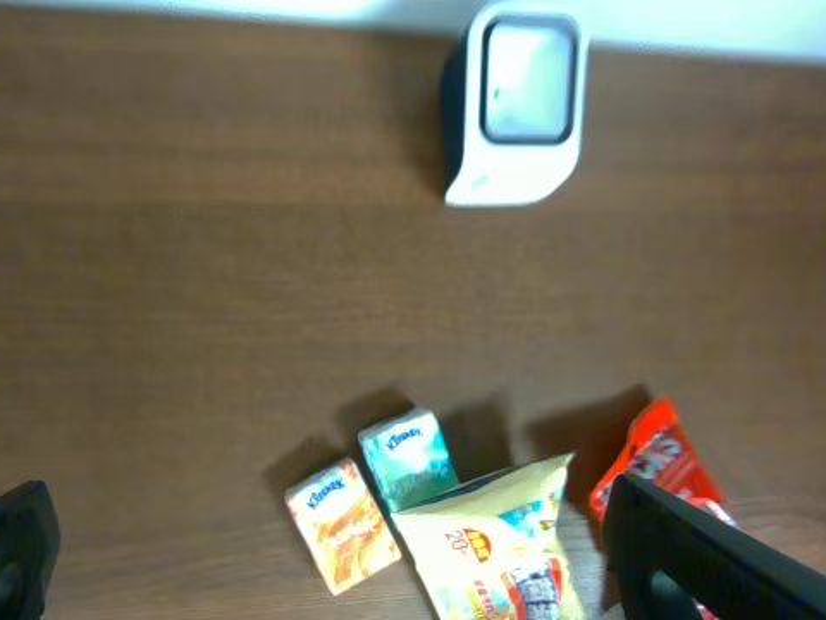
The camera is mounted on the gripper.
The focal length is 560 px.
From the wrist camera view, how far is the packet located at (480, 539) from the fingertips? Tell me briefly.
Approximately 31.5 cm.
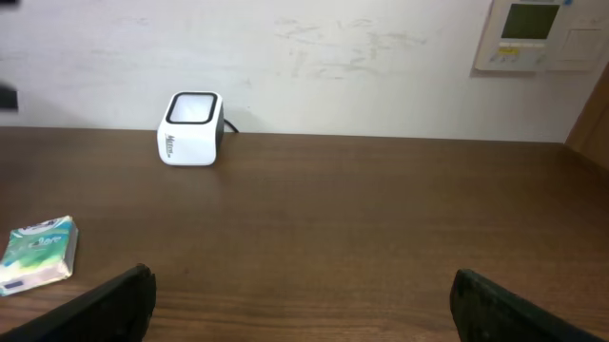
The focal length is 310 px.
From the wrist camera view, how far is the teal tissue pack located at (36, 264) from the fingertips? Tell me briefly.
Approximately 30.9 cm.
